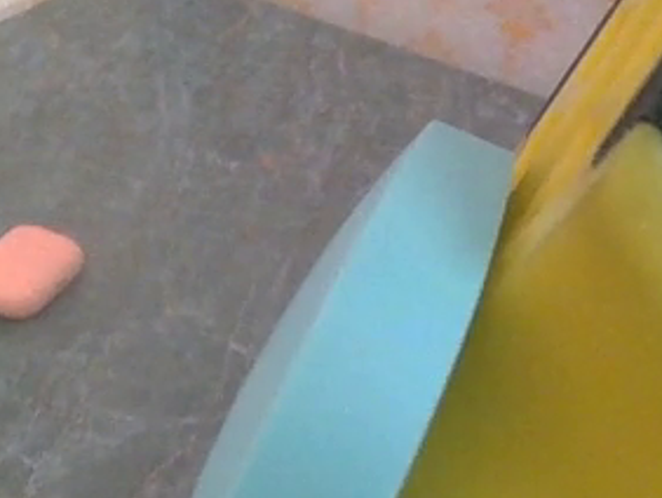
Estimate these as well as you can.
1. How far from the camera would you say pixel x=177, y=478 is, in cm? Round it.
~43 cm.
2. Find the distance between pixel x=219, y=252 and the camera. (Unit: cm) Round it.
~56 cm.
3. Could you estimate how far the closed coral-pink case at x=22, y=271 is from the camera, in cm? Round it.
~51 cm.
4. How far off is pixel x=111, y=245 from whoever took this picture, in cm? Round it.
~56 cm.
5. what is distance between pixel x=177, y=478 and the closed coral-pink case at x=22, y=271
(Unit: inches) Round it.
~6 in.
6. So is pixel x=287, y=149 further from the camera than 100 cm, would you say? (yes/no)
No.
